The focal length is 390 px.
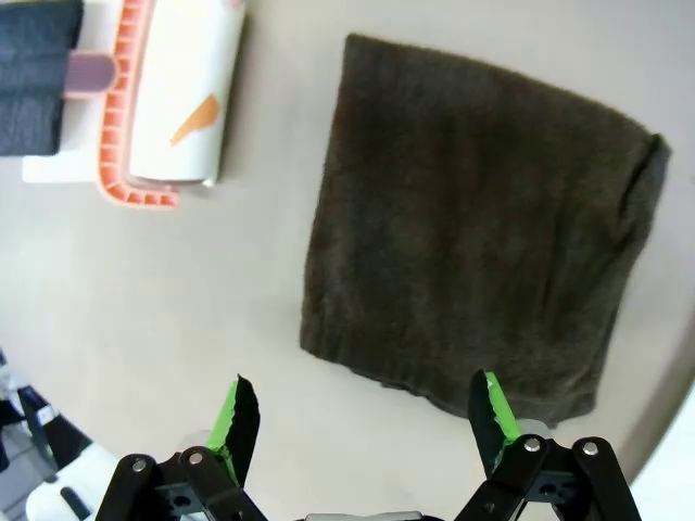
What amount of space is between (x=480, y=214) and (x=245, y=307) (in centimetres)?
15.0

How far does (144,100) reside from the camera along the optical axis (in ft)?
0.548

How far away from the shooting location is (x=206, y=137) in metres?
0.185

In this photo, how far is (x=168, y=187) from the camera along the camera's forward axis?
0.196 m

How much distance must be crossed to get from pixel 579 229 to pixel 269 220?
160mm

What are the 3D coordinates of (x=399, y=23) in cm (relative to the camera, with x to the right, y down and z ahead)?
(2.6, -12.1, 16.9)

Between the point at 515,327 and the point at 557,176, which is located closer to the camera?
the point at 557,176

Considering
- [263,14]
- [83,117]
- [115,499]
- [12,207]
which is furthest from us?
[12,207]

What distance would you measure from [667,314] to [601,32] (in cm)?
14.3

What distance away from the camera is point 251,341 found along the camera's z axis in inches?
9.65

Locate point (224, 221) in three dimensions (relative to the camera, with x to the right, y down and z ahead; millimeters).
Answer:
(-74, -28, 231)

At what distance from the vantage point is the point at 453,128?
16.3 cm

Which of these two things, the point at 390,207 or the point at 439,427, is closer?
the point at 390,207

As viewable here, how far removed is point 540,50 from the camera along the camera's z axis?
0.149 meters

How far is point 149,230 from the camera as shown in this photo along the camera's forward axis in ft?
0.842

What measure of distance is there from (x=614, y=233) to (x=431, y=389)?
116mm

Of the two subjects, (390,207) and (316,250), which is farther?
(316,250)

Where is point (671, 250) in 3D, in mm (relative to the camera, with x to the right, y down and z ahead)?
(159, -9, 147)

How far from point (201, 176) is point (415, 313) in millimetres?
128

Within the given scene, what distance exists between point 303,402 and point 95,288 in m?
0.212

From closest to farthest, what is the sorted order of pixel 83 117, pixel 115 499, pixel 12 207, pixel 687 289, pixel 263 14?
pixel 115 499 → pixel 687 289 → pixel 83 117 → pixel 263 14 → pixel 12 207

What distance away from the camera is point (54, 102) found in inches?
5.73

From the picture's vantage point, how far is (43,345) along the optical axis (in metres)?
0.375
